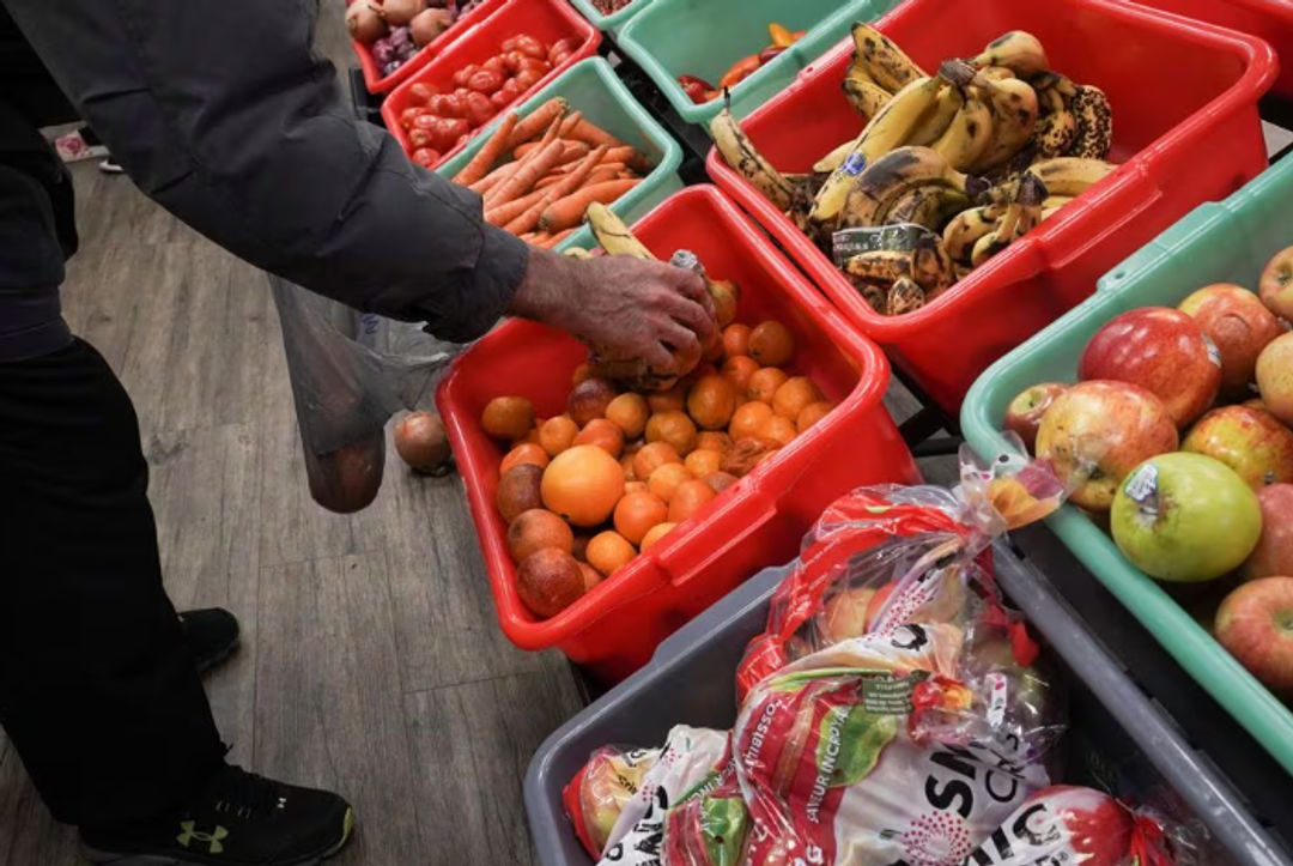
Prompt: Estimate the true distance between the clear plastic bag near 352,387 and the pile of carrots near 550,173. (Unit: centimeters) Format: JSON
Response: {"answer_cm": 59}

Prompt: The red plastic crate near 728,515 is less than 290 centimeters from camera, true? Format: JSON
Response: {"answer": true}

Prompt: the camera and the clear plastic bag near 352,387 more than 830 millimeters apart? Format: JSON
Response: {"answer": true}

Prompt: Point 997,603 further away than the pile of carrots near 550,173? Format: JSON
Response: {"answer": false}

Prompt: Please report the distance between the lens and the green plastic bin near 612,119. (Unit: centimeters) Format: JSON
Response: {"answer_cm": 237}

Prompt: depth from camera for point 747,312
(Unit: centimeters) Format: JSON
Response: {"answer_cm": 184}

